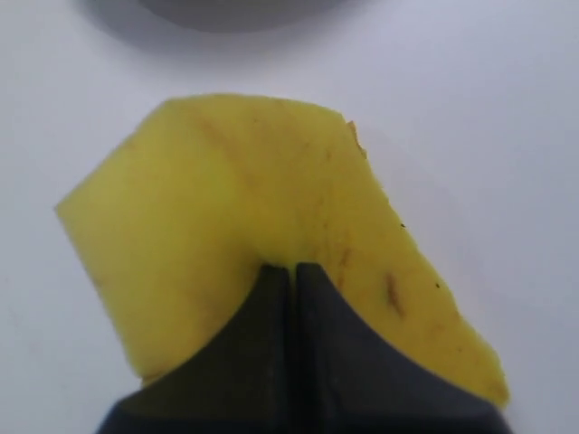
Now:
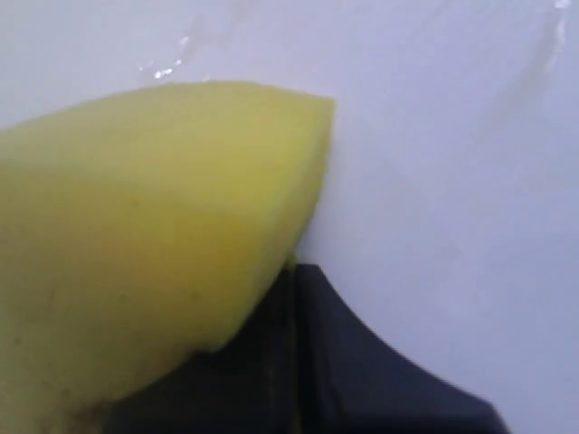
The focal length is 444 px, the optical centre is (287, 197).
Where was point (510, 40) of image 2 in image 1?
[466, 237]
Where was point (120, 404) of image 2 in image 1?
on the gripper
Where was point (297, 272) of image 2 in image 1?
on the gripper
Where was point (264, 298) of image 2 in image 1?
on the gripper
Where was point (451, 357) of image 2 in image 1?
out of view
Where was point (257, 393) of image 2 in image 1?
on the gripper
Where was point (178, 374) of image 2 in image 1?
on the gripper
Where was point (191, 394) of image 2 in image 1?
on the gripper
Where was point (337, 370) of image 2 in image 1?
on the gripper
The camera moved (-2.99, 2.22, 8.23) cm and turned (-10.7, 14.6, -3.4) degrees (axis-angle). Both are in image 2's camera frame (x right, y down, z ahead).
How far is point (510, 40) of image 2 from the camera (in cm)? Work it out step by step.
Match in image 1: (466, 237)
Lens distortion: small
Without the rotation = (466, 237) rotated by (10.7, -14.6, 3.4) degrees = (344, 160)
Parallax in x = 344 - 510 = -166 px
Pixels from centre = 344 - 287 = 57 px
Depth = (focal length * move right - pixels from centre * move ahead) / parallax = (444 * (-2.99) - 57 * 8.23) / (-166) = (-1327.56 - 469.11) / (-166) = -1796.67 / (-166) = 10.8 cm
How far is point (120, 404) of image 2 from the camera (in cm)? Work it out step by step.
Match in image 1: it moves with the camera, so can't triangulate
Estimated depth ≈ 5.5 cm
